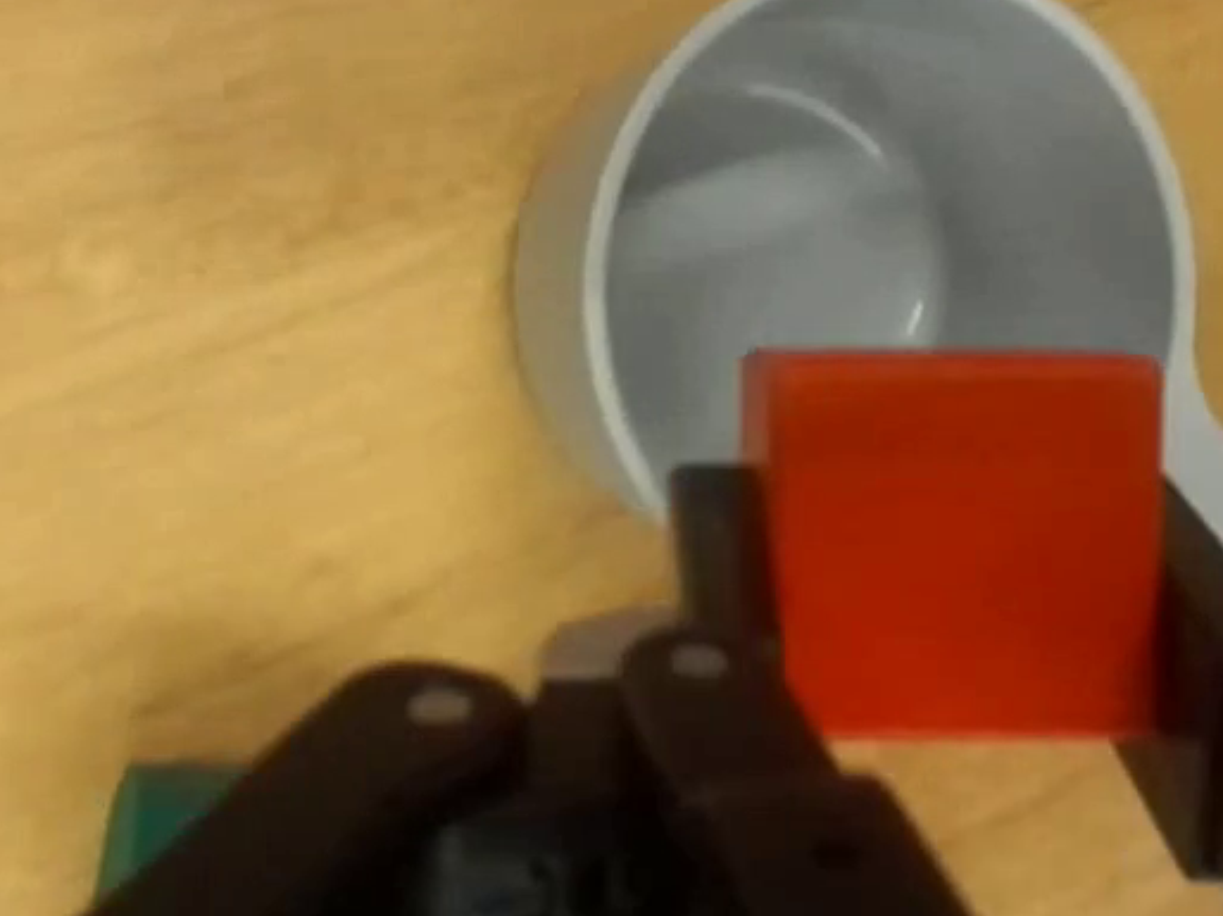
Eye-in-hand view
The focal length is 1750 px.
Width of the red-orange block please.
3 cm

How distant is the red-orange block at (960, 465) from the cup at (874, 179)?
13 cm

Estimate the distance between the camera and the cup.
27 cm

